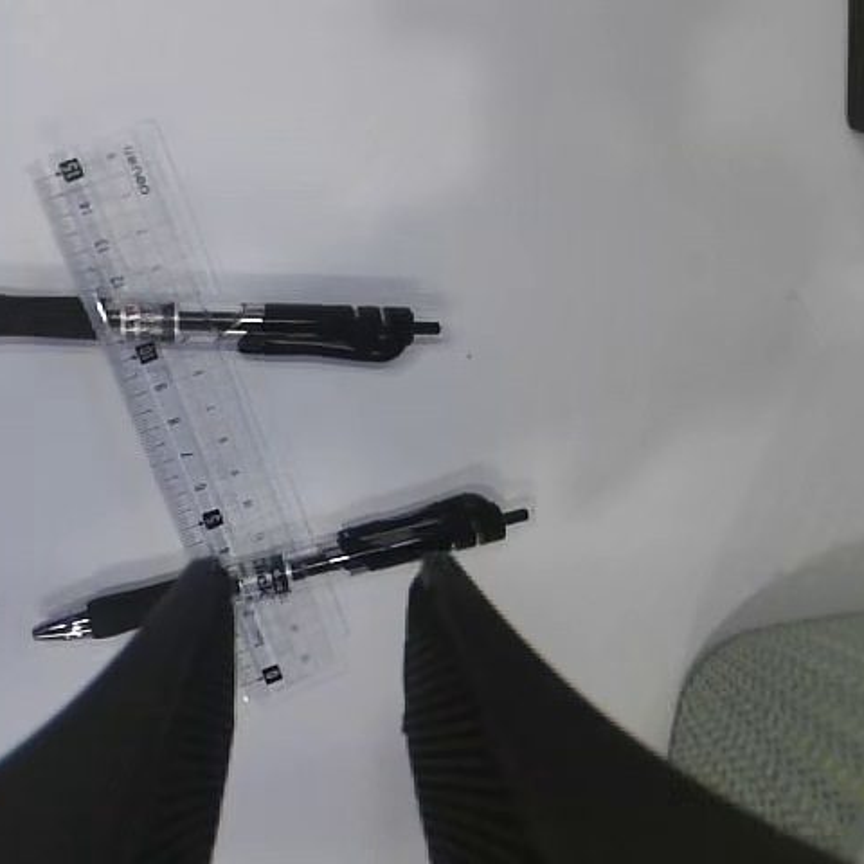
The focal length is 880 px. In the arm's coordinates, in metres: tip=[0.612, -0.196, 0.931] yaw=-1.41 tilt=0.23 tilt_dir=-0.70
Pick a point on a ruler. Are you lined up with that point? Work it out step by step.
Ruler: at (188, 405)
Going straight down, the gripper lands at: (224, 361)
Error right in the picture: about -0.011 m
Error up in the picture: about -0.012 m
Picture right, in the arm's axes = (cos(yaw), sin(yaw)) = (cos(-1.41), sin(-1.41)) = (0.160, -0.987)
Picture up, in the arm's axes = (-sin(yaw), cos(yaw)) = (0.987, 0.160)
Move = error right * picture right + error up * picture up = -0.011 * (0.160, -0.987) + (-0.012) * (0.987, 0.160) = (-0.014, 0.009) m
Target = tip + move = (0.612, -0.196) + (-0.014, 0.009) = (0.598, -0.187) m
Length of the move = sqrt((-0.014)^2 + 0.009^2) = 0.017 m
Lined up (within 0.02 m)? 0.017 < 0.02, so yes
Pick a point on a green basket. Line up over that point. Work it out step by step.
Green basket: at (800, 722)
Going straight down, the gripper lands at: (224, 361)
Error right in the picture: about 0.143 m
Error up in the picture: about -0.090 m
Picture right, in the arm's axes = (cos(yaw), sin(yaw)) = (cos(-1.41), sin(-1.41)) = (0.160, -0.987)
Picture up, in the arm's axes = (-sin(yaw), cos(yaw)) = (0.987, 0.160)
Move = error right * picture right + error up * picture up = 0.143 * (0.160, -0.987) + (-0.090) * (0.987, 0.160) = (-0.066, -0.156) m
Target = tip + move = (0.612, -0.196) + (-0.066, -0.156) = (0.546, -0.352) m
Length of the move = sqrt((-0.066)^2 + (-0.156)^2) = 0.169 m
Already lined up (within 0.02 m)? 0.169 >= 0.02, so no
